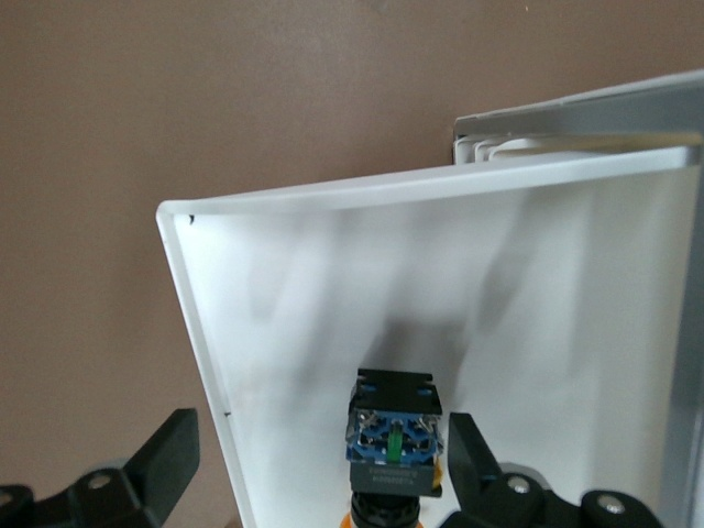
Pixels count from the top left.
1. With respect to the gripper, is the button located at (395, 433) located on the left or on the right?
right
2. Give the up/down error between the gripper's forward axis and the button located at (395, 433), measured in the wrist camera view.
down by 0.002 meters
